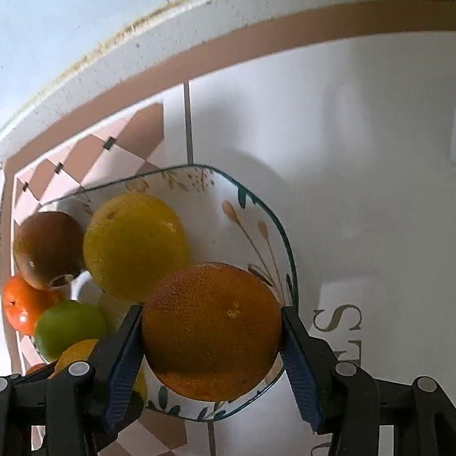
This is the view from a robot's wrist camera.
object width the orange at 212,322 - 0.049 m
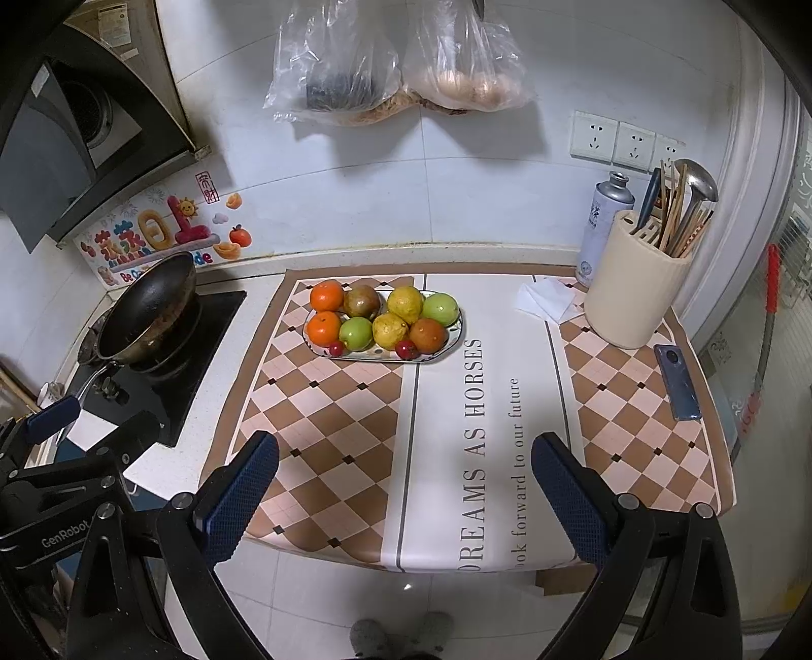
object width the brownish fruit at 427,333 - 0.056 m
